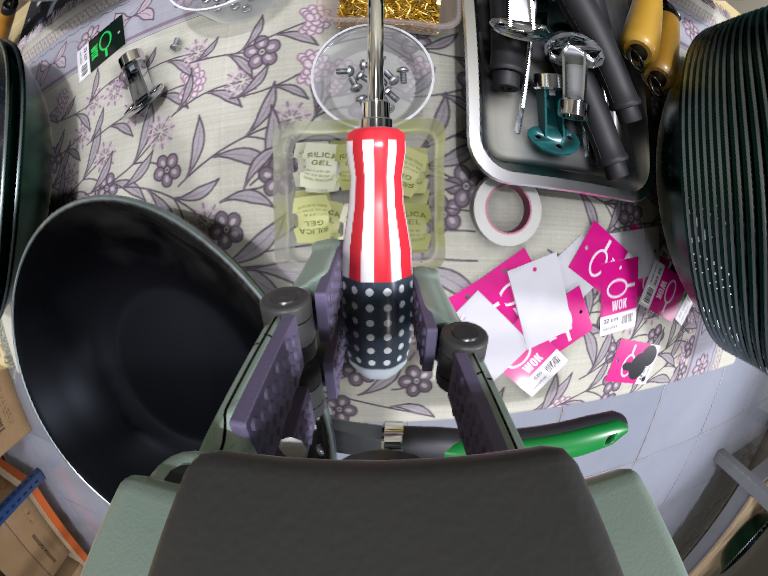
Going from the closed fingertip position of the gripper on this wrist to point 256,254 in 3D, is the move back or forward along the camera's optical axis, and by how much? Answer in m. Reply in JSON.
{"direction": "forward", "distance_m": 0.116}

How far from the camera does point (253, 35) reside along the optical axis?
0.205m

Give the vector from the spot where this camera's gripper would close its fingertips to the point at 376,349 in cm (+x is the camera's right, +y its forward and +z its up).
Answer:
(0.0, -0.1, -1.7)

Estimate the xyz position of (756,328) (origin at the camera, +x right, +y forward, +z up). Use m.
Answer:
(0.243, 0.118, -0.026)

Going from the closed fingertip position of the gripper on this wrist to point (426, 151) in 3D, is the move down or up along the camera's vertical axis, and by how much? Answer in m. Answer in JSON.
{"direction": "up", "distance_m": 0.104}

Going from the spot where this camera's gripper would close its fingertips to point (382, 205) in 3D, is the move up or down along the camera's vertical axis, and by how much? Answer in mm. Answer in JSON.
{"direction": "up", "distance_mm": 36}

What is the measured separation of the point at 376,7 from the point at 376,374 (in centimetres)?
14.8

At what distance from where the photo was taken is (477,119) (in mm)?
198

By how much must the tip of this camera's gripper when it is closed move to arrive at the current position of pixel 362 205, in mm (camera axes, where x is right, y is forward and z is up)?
(-5, -17, 36)

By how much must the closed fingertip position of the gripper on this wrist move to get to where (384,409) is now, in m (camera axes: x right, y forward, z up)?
(0.003, 0.150, -0.100)

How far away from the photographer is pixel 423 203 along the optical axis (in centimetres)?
23.4

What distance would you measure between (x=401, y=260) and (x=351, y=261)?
18 millimetres

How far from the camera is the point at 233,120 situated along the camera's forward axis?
0.223 meters

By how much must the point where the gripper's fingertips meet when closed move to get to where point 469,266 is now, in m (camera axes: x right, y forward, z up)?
(0.069, 0.122, 0.024)

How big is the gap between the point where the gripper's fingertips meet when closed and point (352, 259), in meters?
0.022

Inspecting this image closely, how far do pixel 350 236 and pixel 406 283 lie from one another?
2.8 centimetres

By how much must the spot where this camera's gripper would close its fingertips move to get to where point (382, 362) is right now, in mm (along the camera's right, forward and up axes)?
(2, 2, -23)

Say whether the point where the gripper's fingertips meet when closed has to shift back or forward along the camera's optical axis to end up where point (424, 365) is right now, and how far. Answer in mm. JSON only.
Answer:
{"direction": "back", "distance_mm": 23}

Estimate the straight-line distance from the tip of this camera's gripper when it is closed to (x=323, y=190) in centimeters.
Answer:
12.8

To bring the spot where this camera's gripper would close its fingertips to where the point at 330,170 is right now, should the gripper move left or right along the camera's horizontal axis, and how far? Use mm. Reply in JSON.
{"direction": "left", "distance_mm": 36}
